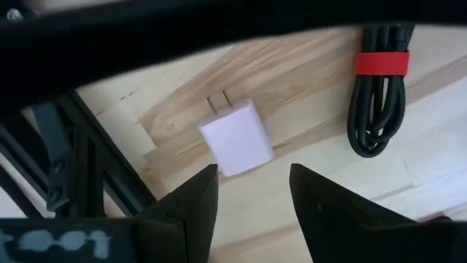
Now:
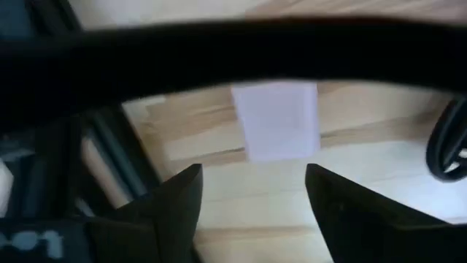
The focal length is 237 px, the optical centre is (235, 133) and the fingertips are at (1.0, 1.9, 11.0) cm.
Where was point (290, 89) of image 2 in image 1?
[239, 116]
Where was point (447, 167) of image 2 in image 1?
[368, 147]
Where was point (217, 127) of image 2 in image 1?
[195, 160]
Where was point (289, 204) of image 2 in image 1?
[263, 212]
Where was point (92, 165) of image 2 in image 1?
[109, 213]
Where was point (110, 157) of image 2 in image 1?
[122, 201]
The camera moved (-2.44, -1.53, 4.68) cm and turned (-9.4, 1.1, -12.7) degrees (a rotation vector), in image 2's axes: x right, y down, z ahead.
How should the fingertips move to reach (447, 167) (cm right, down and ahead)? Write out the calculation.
In image 1: (368, 147)
Lens distortion: small
Corrected for the turn = (368, 147) rotated by (9.4, -1.1, 12.7) degrees = (359, 136)
Shift in x = 359 - 447 = -88 px
Pixels from centre = 359 - 235 = 124 px
Depth = (focal length * move right - pixels from centre * move ahead) / shift = (237 * (-2.44) - 124 * 4.68) / (-88) = (-578.28 - 580.32) / (-88) = -1158.6 / (-88) = 13.2 cm
Right of the camera ≈ 12.0 cm
Down from the camera ≈ 1.9 cm
From the fingertips = (right, down, depth) - fingertips = (12.0, 1.9, 13.2) - (1.0, 1.9, 11.0) = (11.0, 0.0, 2.2) cm
Between the fingers? no
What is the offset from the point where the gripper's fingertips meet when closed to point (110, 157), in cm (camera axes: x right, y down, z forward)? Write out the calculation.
In image 1: (122, 201)
Lens distortion: small
Corrected for the turn = (122, 201) rotated by (9.4, -1.1, 12.7) degrees = (111, 135)
Shift in y = 135 - 157 = -22 px
Pixels from centre = 135 - 133 = 2 px
Depth = (focal length * move down - pixels from centre * move ahead) / shift = (237 * (-1.53) - 2 * 4.68) / (-22) = (-362.61 - 9.36) / (-22) = -371.97 / (-22) = 16.9 cm
Right of the camera = (x - centre x) * depth / focal length = (110 - 235) * 16.9 / 237 = -8.9 cm
Down from the camera = (y - centre y) * depth / focal length = (157 - 133) * 16.9 / 237 = 1.7 cm
From the fingertips = (right, down, depth) - fingertips = (-8.9, 1.7, 16.9) - (1.0, 1.9, 11.0) = (-9.9, -0.2, 5.9) cm
Between the fingers? no
